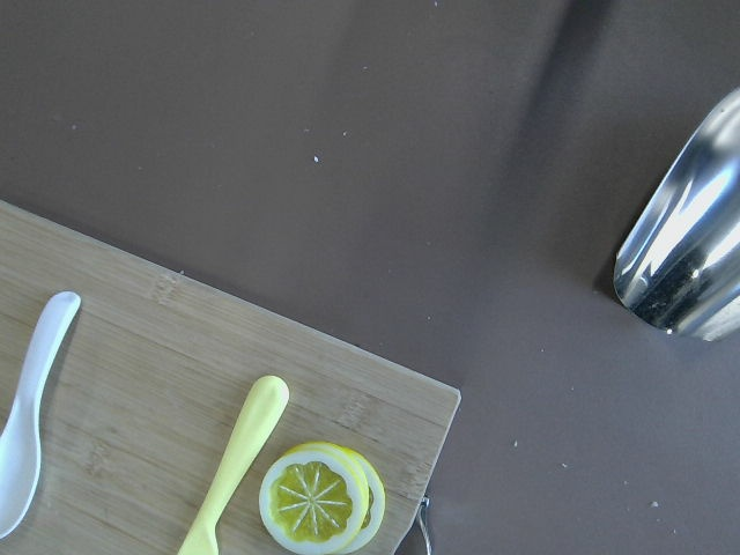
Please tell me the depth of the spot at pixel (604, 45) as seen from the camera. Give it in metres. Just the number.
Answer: 0.310
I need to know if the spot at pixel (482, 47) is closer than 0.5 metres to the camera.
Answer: Yes.
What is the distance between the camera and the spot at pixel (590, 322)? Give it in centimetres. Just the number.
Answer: 30.4
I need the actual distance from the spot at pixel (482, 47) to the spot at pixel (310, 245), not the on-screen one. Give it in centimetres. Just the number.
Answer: 15.7
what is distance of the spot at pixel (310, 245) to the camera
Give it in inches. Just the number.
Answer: 12.9
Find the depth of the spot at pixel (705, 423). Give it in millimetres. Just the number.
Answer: 293
